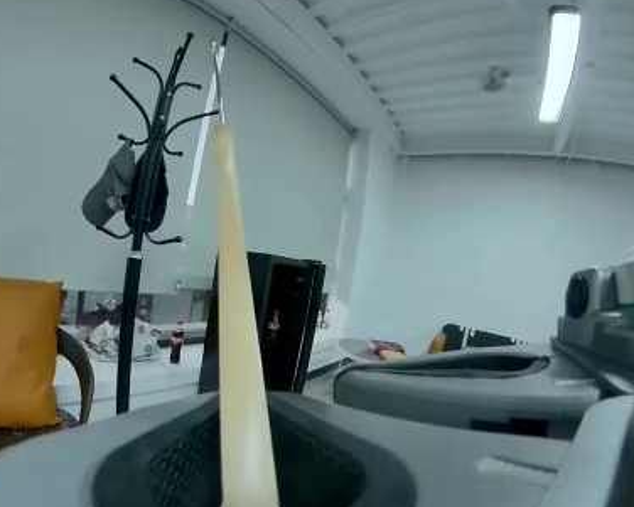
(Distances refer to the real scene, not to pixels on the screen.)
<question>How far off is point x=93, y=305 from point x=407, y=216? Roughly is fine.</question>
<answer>11 ft</answer>
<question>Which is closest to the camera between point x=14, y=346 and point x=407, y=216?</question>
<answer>Point x=14, y=346</answer>
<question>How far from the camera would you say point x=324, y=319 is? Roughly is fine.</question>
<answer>8 ft</answer>
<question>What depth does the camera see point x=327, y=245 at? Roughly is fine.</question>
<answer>8 ft</answer>
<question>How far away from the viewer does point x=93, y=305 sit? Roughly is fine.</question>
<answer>3 ft</answer>
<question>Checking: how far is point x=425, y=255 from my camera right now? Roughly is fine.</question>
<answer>11 ft</answer>
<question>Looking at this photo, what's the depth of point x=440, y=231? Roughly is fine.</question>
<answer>11 ft</answer>
